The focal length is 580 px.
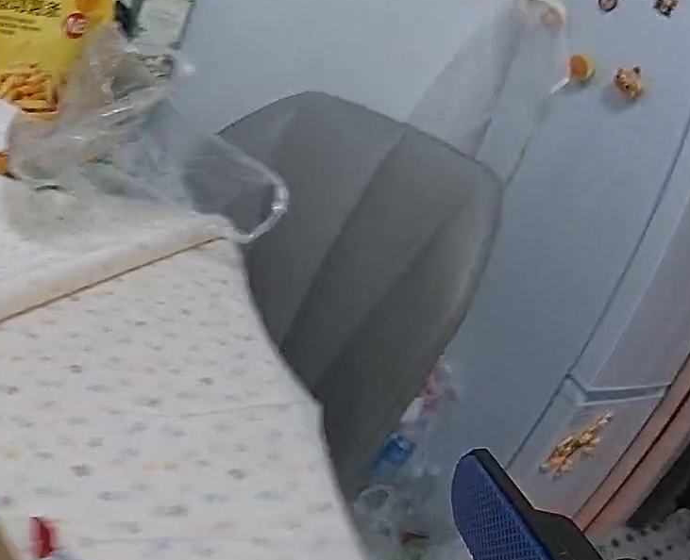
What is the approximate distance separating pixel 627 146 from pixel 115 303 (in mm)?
939

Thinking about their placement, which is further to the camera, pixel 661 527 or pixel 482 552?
pixel 661 527

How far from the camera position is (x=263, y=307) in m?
0.861

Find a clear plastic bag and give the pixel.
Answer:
(134, 145)

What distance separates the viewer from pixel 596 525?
138.1 centimetres

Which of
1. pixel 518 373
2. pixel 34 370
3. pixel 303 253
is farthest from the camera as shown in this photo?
pixel 518 373

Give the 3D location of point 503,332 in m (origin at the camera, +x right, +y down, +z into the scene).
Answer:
(0.341, 0.107, 1.206)

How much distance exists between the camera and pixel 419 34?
113.7 centimetres

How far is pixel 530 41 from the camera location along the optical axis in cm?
115.9

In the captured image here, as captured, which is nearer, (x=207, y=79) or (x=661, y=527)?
(x=207, y=79)

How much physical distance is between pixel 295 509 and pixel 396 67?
1.025 m

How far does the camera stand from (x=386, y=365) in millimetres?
701

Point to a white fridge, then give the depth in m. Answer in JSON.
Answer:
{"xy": [663, 164], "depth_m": 0.913}

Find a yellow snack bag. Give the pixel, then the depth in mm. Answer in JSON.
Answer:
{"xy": [49, 18], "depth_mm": 644}

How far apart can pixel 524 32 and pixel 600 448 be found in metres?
0.930

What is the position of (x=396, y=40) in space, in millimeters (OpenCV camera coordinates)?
(123, -488, 1122)

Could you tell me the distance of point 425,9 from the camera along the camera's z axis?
1.114 metres

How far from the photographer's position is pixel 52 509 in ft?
0.787

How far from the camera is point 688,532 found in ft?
5.862

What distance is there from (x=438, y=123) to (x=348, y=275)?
580 millimetres
